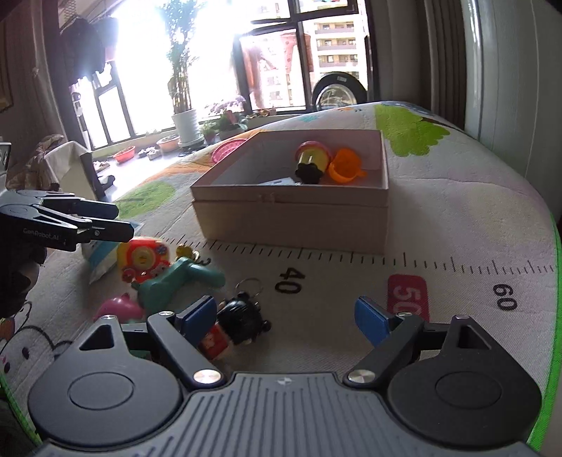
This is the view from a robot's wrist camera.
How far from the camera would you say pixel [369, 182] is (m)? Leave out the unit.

0.344

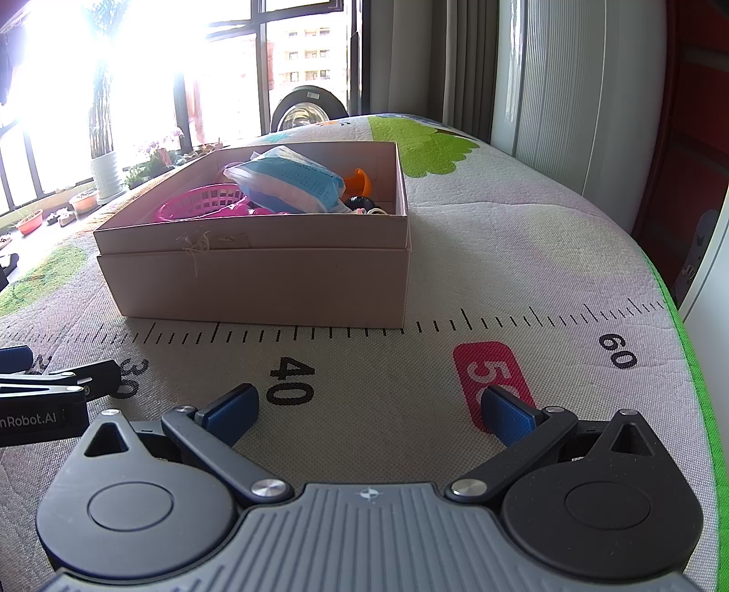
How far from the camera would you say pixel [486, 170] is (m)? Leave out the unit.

0.393

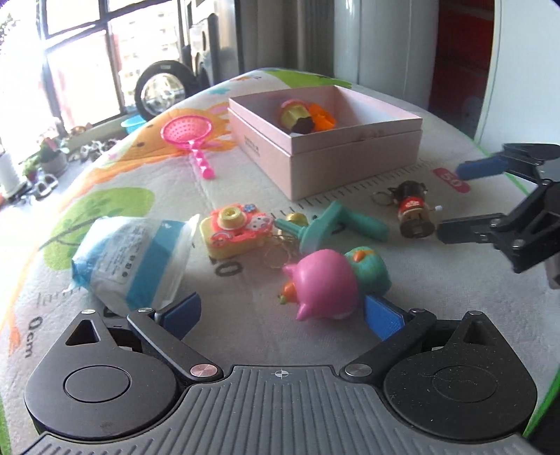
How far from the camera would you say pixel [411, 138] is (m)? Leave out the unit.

0.276

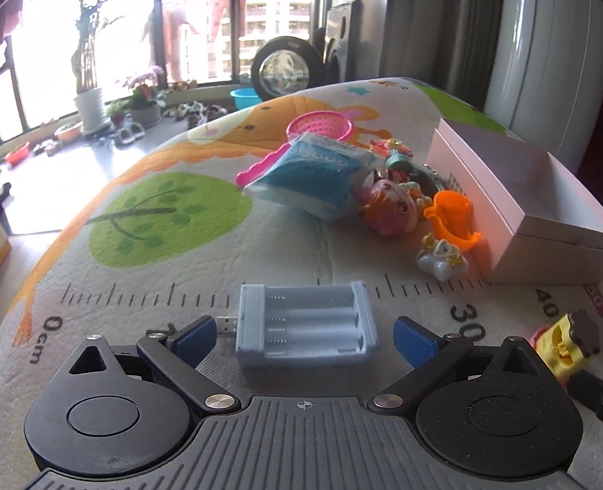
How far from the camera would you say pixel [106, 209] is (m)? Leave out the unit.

0.239

